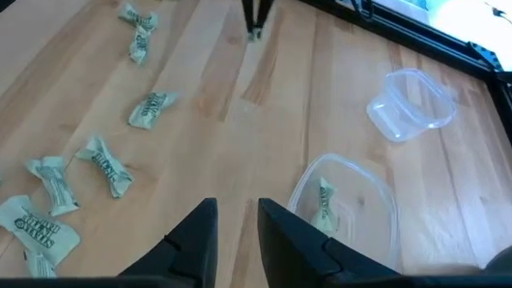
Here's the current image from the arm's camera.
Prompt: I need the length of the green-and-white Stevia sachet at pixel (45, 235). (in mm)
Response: 61 millimeters

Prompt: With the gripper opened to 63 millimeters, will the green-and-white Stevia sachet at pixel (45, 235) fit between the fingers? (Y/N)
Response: Y

